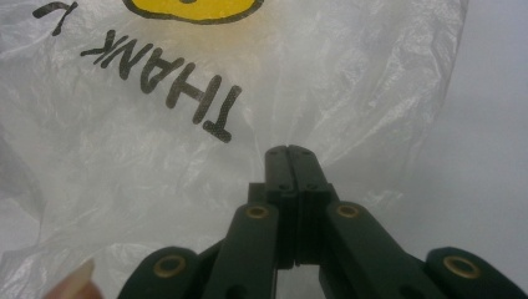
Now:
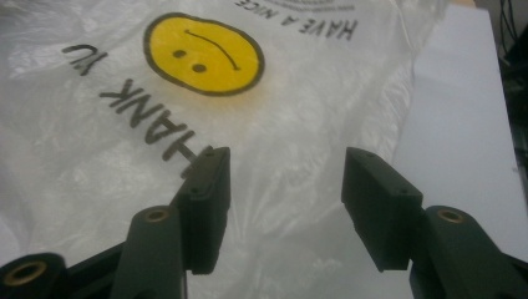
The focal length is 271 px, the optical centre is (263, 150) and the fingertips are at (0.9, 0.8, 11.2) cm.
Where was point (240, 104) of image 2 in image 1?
[246, 26]
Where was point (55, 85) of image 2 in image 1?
[33, 53]
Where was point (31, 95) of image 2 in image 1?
[15, 73]
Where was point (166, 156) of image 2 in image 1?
[170, 102]
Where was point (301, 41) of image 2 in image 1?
out of view
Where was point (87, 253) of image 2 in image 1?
[102, 227]
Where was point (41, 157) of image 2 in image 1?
[50, 136]
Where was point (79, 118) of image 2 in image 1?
[67, 86]
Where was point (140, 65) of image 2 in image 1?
[119, 12]
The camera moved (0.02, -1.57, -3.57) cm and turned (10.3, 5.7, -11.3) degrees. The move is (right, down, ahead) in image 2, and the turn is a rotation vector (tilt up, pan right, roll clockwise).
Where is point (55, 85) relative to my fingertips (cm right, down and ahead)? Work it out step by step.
Same point in image 1: (33, 53)
Lens distortion: small
Without the rotation = (33, 53) rotated by (-10.3, -5.7, 11.3) degrees = (20, 53)
Disparity in x = 20 - 55 = -35 px
Pixels from centre = 20 - 263 = -243 px
Depth = (focal length × move right - pixels from centre × move ahead) / disparity = (271 × 0.02 - (-243) × (-3.57)) / (-35) = (5.42 - 867.51) / (-35) = -862.09 / (-35) = 24.6 cm
Right of the camera ≈ -19.0 cm
Down from the camera ≈ -6.0 cm
From the fingertips = (right, down, depth) - fingertips = (-19.0, -6.0, 24.6) - (0.9, 0.8, 11.2) = (-19.9, -6.8, 13.4) cm
If I closed now, would that point be between the fingertips? no
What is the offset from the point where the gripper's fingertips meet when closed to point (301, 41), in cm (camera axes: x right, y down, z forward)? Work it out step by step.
Same point in image 1: out of view, so can't triangulate
Estimated depth ≈ 26.1 cm
Right of the camera = (x - centre x) × depth / focal length = (301 - 263) × 26.1 / 271 = 3.7 cm
Down from the camera = (y - centre y) × depth / focal length = (41 - 150) × 26.1 / 271 = -10.5 cm
From the fingertips = (right, down, depth) - fingertips = (3.7, -10.5, 26.1) - (0.9, 0.8, 11.2) = (2.8, -11.3, 14.9) cm
If I closed now, would that point be between the fingertips? no
